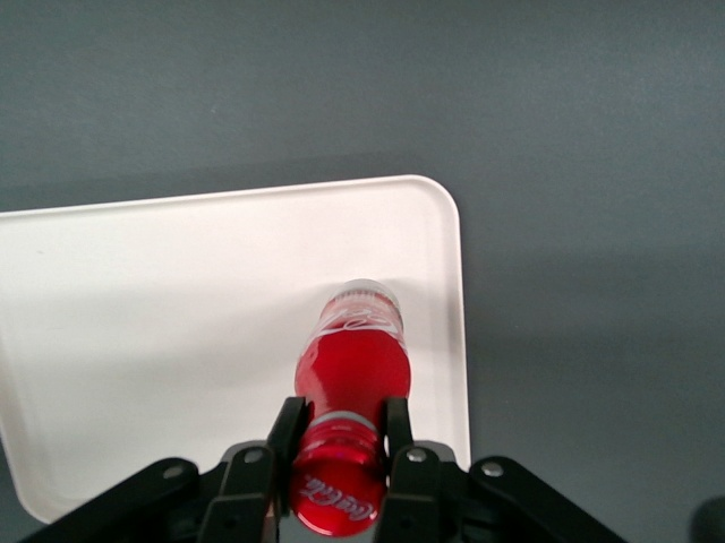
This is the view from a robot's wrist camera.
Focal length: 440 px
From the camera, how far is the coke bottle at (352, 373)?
About 17 cm.
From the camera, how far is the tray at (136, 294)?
About 34 cm.
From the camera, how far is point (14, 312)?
About 34 cm.
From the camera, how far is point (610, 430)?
About 35 cm.
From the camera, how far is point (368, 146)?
About 31 cm.
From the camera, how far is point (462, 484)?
About 10 cm.
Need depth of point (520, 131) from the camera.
About 31 cm.
